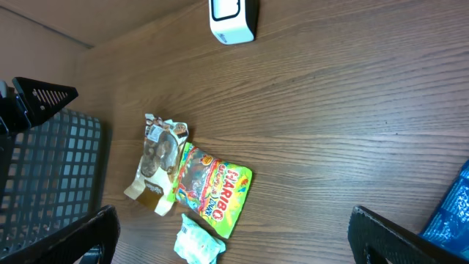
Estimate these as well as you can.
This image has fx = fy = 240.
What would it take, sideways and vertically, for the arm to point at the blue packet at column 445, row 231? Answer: Before approaching the blue packet at column 445, row 231, the arm must first move 25.5 centimetres right and 15.6 centimetres down.
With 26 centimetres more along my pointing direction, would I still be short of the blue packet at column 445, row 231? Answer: no
